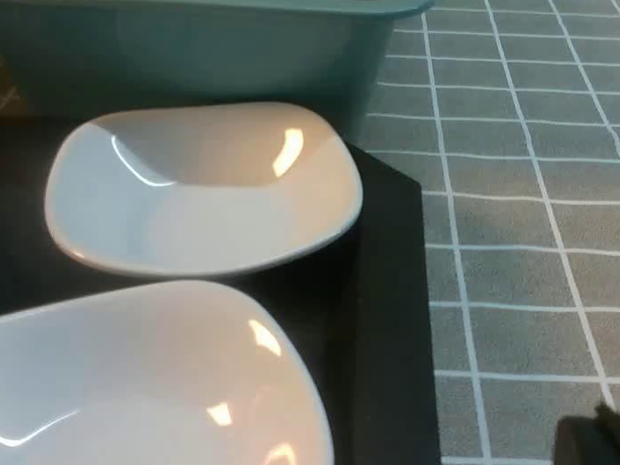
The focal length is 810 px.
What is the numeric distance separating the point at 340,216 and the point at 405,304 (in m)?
0.048

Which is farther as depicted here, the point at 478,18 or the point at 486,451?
the point at 478,18

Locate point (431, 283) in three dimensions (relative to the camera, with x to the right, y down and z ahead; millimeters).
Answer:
(53, 22, 349)

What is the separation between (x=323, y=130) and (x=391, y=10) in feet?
0.196

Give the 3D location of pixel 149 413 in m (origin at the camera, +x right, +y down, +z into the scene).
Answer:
(-0.054, 0.061, 0.278)

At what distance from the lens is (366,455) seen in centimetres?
23.9

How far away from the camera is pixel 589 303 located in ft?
1.108

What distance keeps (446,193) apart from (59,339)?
204 mm

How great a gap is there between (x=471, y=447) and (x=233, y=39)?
20.9cm

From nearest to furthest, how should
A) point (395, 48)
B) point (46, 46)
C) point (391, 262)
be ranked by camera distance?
point (391, 262)
point (46, 46)
point (395, 48)

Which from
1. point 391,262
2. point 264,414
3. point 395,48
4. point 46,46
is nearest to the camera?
point 264,414

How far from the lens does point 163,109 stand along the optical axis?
1.366ft

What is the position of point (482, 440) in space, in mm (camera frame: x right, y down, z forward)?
(61, 74, 282)

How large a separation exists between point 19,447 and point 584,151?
31.5 centimetres

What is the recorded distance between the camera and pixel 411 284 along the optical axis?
11.88 inches

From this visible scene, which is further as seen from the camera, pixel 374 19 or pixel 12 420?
pixel 374 19

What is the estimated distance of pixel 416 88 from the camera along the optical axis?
0.487 m

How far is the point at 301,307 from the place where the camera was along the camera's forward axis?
1.085 feet

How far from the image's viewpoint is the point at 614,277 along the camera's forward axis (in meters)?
0.352

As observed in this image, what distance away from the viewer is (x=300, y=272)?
34.5 cm

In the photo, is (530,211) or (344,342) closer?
(344,342)

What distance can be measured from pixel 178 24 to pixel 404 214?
132 millimetres

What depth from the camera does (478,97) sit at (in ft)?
1.579
